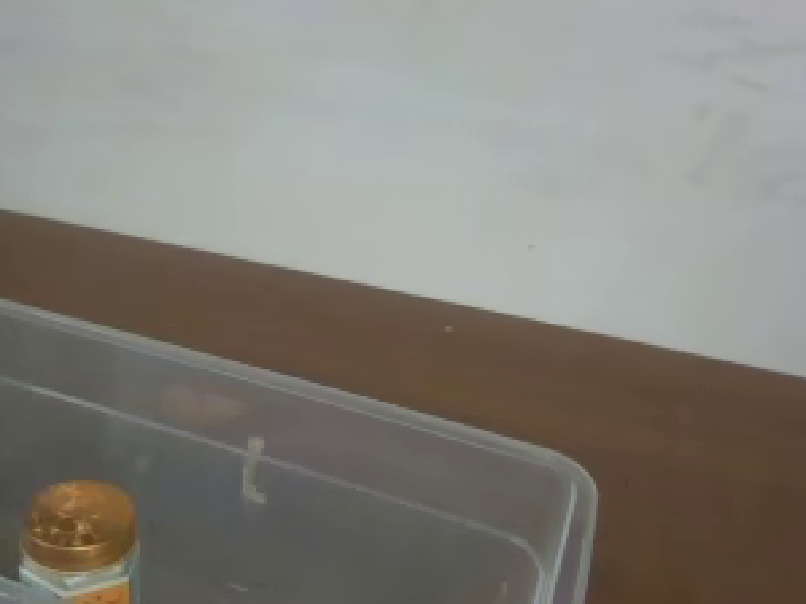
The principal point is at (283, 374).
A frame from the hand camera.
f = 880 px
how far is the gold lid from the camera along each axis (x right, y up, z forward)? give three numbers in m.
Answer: (-0.071, -0.057, 0.306)
